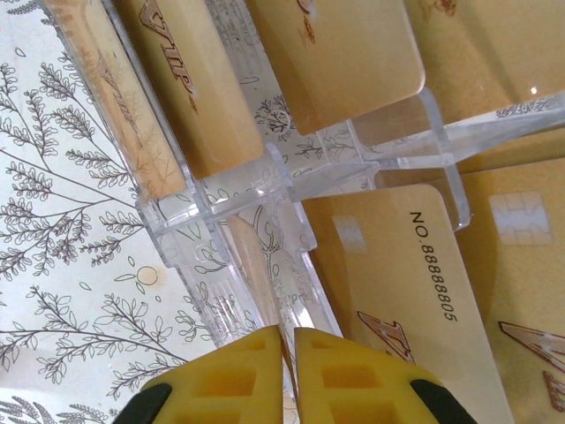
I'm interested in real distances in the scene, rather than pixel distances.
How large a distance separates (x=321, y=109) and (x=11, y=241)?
5.79 inches

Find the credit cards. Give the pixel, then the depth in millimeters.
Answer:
(353, 53), 64 millimeters

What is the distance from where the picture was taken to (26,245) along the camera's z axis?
0.147 m

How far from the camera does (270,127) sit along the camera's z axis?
0.478 ft

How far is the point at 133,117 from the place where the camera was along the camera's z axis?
109 millimetres

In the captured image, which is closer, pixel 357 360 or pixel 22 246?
pixel 357 360

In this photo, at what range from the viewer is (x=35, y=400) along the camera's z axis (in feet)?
0.525

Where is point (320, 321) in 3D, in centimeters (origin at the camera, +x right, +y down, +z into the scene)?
(1.4, 4.4, 13.8)

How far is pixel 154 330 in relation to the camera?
6.23 inches

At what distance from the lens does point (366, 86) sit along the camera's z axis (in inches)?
2.59

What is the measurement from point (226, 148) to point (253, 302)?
0.285 ft

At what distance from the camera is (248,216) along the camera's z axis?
0.152m

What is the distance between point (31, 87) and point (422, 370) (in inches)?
6.57

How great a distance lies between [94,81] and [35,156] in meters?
0.043

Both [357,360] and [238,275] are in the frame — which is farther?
[238,275]

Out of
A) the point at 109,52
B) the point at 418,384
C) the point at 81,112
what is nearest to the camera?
the point at 418,384

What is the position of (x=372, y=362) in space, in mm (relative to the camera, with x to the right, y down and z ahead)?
(18, 31, 70)

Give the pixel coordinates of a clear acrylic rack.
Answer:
[291,169]

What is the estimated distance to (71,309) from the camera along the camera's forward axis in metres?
0.154
